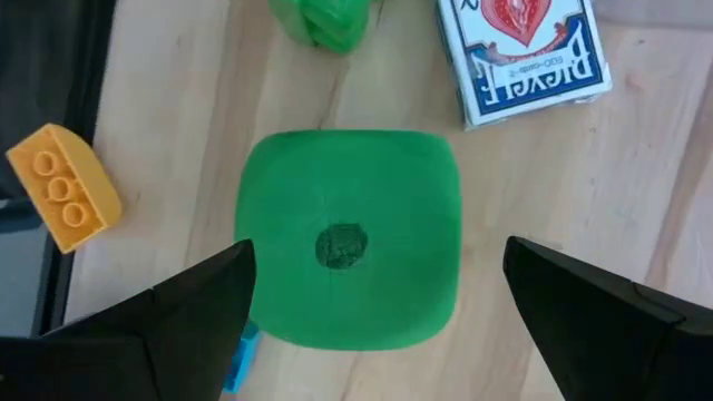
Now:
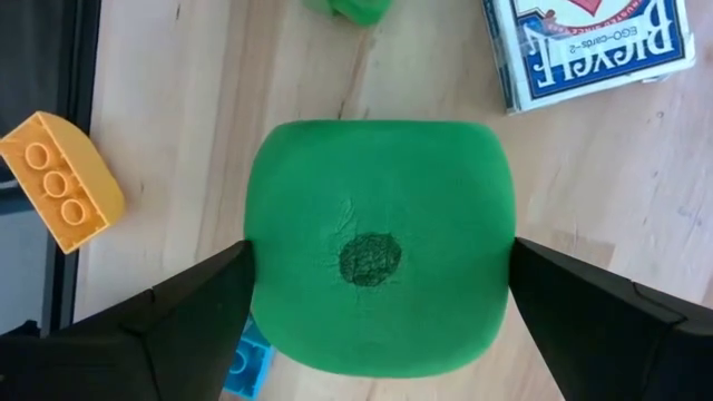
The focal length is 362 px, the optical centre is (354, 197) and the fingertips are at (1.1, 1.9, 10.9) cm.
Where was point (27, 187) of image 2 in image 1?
[32, 192]
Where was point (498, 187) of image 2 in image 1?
[449, 184]
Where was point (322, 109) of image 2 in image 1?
[304, 124]
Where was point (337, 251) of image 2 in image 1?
[313, 239]
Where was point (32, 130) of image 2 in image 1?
[42, 140]
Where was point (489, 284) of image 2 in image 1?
[444, 266]
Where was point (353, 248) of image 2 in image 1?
[327, 236]
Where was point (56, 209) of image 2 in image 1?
[58, 212]
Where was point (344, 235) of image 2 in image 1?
[319, 225]
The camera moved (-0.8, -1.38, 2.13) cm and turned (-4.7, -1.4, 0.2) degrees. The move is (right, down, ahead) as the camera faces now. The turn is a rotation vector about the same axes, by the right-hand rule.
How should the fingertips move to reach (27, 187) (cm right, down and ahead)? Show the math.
Match in image 1: (32, 192)
Lens distortion: small
With the camera's turn undone = (32, 192) rotated by (4.7, 1.4, -0.2) degrees = (46, 164)
Shift in y = 164 - 187 = -23 px
Pixels from centre = 164 - 197 = -33 px
Depth = (focal length * move down - pixels from centre * move ahead) / shift = (362 * (-1.38) - (-33) * 2.13) / (-23) = (-499.56 - (-70.29)) / (-23) = -429.27 / (-23) = 18.7 cm
Right of the camera ~ -17.2 cm
Down from the camera ~ -0.5 cm
Offset = (right, down, depth) - fingertips = (-17.2, -0.5, 18.7) - (1.1, 1.9, 10.9) = (-18.3, -2.4, 7.8) cm
Between the fingers? no
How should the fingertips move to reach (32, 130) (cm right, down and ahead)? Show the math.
Match in image 1: (42, 140)
Lens distortion: small
With the camera's turn undone = (42, 140) rotated by (4.7, 1.4, -0.2) degrees = (52, 112)
Shift in x = 52 - 32 = 20 px
Pixels from centre = 52 - 354 = -302 px
Depth = (focal length * move right - pixels from centre * move ahead) / shift = (362 * (-0.8) - (-302) * 2.13) / 20 = (-289.6 - (-643.26)) / 20 = 353.66 / 20 = 17.7 cm
Right of the camera ~ -16.0 cm
Down from the camera ~ -3.3 cm
Offset = (right, down, depth) - fingertips = (-16.0, -3.3, 17.7) - (1.1, 1.9, 10.9) = (-17.1, -5.2, 6.8) cm
Between the fingers? no
